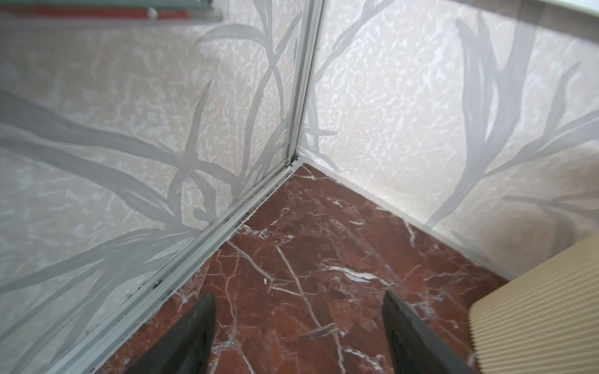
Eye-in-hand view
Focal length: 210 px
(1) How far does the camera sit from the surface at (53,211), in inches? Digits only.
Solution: 8.2
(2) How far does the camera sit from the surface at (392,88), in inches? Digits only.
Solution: 15.8
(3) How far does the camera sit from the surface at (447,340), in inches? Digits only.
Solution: 13.1
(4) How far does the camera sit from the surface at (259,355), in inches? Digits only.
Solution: 11.0
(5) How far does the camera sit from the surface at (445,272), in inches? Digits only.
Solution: 16.2
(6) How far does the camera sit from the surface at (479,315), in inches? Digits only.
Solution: 13.5
